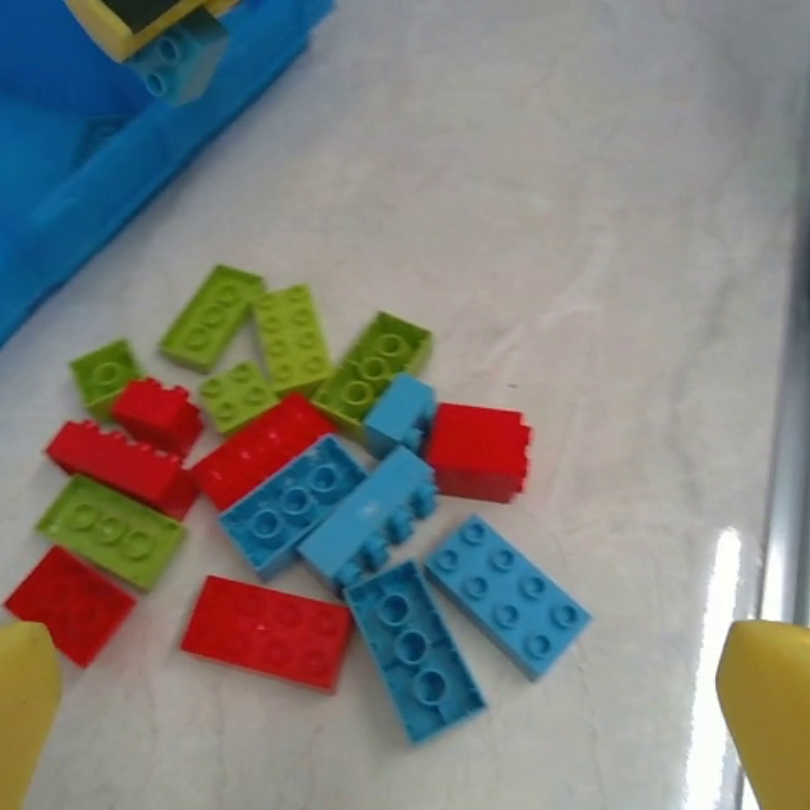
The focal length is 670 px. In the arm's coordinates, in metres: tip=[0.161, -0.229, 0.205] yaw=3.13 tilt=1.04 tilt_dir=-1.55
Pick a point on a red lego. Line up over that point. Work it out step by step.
Red lego: at (287, 637)
Spot straight below the gripper: (419, 772)
Gap right in the image ≈ -0.050 m
Gap up in the image ≈ 0.046 m
Image right, in the arm's axes = (cos(yaw), sin(yaw)) = (cos(3.13), sin(3.13)) = (-1.000, 0.012)
Image up, in the arm's axes = (-sin(yaw), cos(yaw)) = (-0.012, -1.000)
Move = gap right × image right + gap up × image up = -0.050 × (-1.000, 0.012) + 0.046 × (-0.012, -1.000) = (0.049, -0.047) m
New position = tip + move = (0.161, -0.229) + (0.049, -0.047) = (0.210, -0.276) m
Distance to move = √(0.049² + (-0.047)²) = 0.068 m
Lined up to begin with (within 0.02 m)? 0.068 ≥ 0.02, so no
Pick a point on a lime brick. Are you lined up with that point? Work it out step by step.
Lime brick: at (198, 336)
Spot straight below the gripper: (419, 772)
Gap right in the image ≈ -0.110 m
Gap up in the image ≈ 0.209 m
Image right, in the arm's axes = (cos(yaw), sin(yaw)) = (cos(3.13), sin(3.13)) = (-1.000, 0.012)
Image up, in the arm's axes = (-sin(yaw), cos(yaw)) = (-0.012, -1.000)
Move = gap right × image right + gap up × image up = -0.110 × (-1.000, 0.012) + 0.209 × (-0.012, -1.000) = (0.107, -0.210) m
New position = tip + move = (0.161, -0.229) + (0.107, -0.210) = (0.268, -0.439) m
Distance to move = √(0.107² + (-0.210)²) = 0.236 m
Lined up (within 0.02 m)? 0.236 ≥ 0.02, so no
